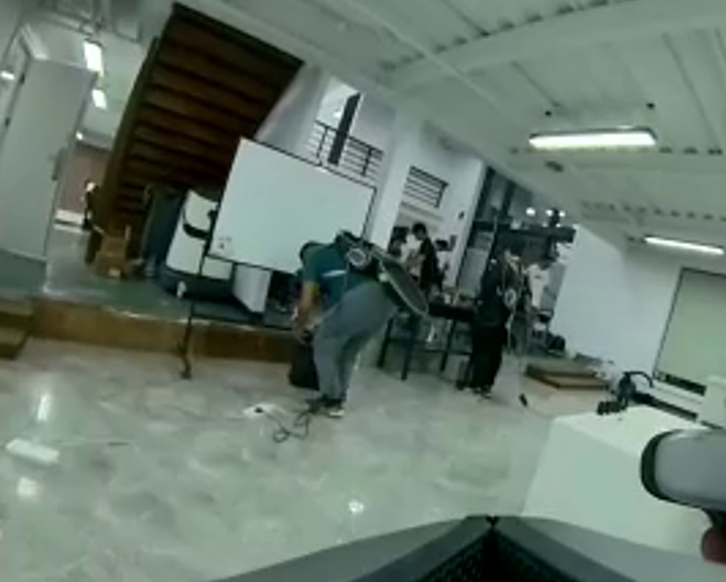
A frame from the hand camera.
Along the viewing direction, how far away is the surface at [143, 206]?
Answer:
420.7 centimetres, roughly.
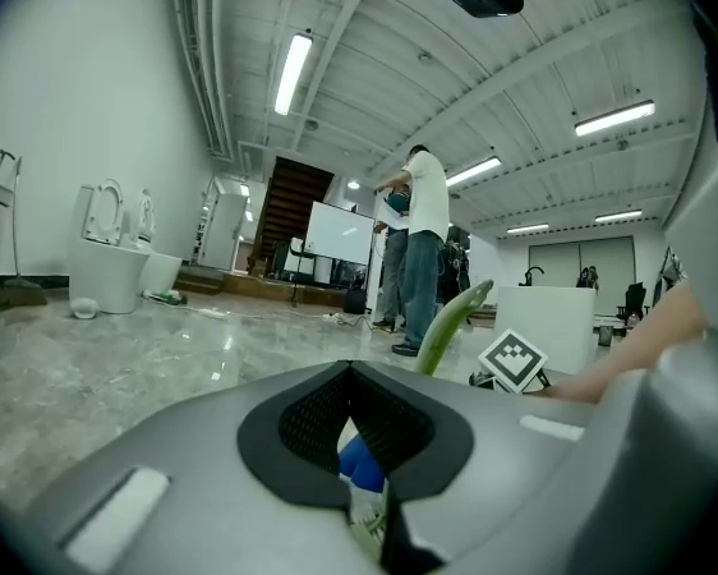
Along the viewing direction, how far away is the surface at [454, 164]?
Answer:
289.3 centimetres, roughly.
